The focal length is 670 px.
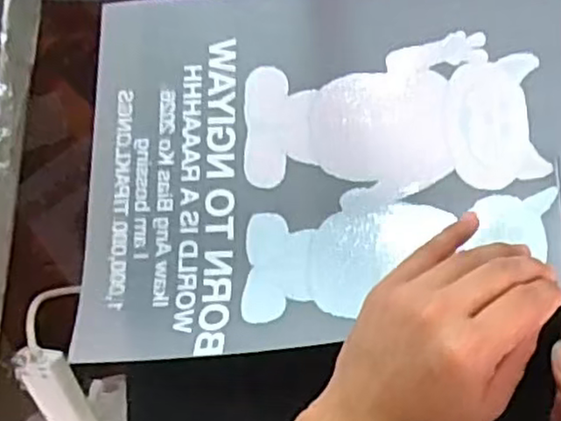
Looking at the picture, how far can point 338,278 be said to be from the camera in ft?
1.34

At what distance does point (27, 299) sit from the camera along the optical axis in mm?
691

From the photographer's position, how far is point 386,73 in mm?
446

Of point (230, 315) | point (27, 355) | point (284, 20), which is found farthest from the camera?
point (27, 355)

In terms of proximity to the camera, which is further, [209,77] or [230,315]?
[209,77]

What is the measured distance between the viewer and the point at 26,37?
702 millimetres

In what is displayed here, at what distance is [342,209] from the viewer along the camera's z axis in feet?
1.40

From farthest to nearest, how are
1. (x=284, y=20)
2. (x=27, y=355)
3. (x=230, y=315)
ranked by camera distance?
(x=27, y=355) → (x=284, y=20) → (x=230, y=315)

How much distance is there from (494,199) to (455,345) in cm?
14.9

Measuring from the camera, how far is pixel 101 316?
435 mm

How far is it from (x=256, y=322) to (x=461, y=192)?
0.489ft

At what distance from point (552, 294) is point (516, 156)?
0.12m

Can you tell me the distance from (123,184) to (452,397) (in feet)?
0.86

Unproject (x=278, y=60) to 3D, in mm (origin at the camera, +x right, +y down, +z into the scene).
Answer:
(3, -95, 459)

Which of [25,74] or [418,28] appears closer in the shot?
[418,28]

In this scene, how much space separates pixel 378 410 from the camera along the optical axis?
0.30 metres

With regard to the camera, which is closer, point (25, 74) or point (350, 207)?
point (350, 207)

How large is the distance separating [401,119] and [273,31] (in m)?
0.10

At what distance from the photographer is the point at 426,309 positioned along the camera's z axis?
0.30 metres

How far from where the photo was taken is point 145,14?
48.5 centimetres

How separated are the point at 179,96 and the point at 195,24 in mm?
49

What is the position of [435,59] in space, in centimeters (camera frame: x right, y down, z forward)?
(10.3, -9.8, 44.2)

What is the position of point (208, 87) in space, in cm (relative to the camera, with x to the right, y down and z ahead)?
(-4.2, -7.8, 46.5)
